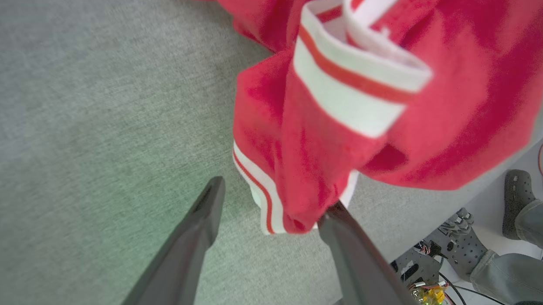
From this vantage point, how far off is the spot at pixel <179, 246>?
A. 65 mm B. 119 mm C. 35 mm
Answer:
A
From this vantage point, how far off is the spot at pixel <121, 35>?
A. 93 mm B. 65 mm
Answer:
A
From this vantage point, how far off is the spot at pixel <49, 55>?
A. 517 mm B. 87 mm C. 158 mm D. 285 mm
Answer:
B
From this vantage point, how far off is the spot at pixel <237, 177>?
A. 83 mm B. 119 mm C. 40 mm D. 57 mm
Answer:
B
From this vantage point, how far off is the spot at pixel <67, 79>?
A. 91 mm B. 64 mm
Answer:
A
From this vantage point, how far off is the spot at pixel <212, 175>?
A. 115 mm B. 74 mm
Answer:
A
